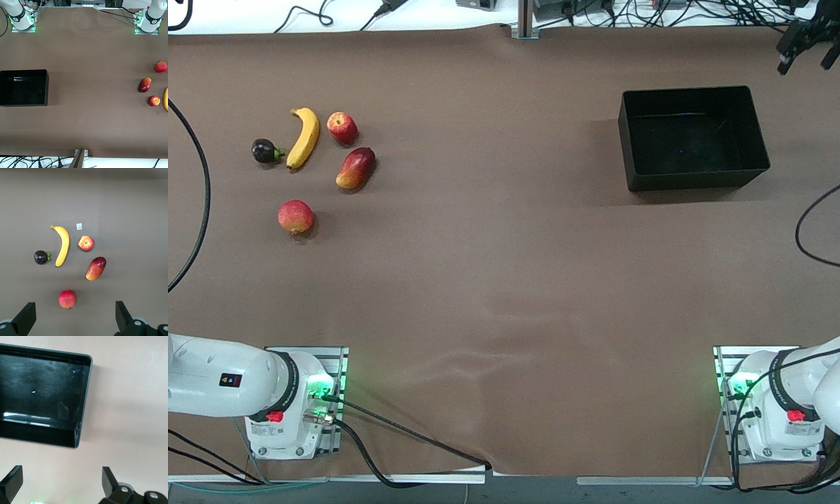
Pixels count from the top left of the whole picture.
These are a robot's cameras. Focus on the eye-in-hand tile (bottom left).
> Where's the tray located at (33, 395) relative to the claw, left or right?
Left.
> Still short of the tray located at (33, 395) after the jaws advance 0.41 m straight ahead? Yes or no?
No.
